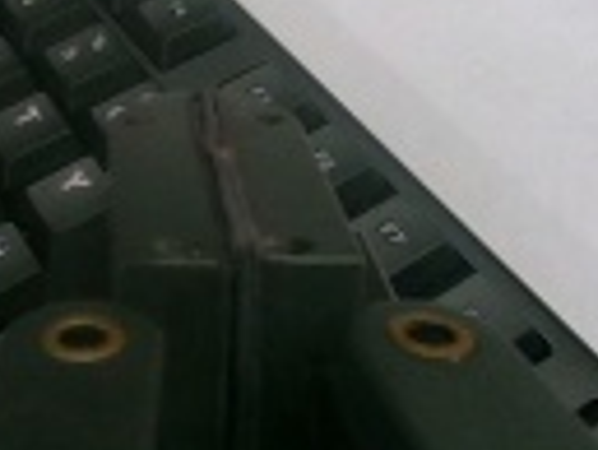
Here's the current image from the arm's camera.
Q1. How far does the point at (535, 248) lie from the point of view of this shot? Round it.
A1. Approximately 8 inches.

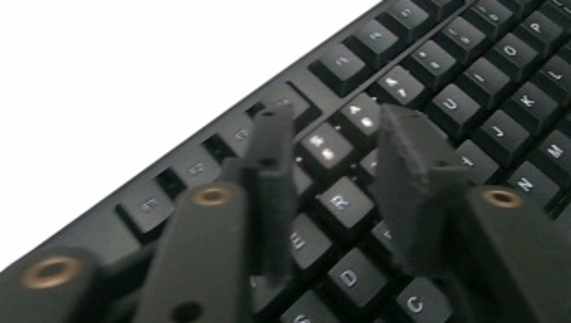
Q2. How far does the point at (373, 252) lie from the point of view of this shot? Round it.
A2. Approximately 5 inches.

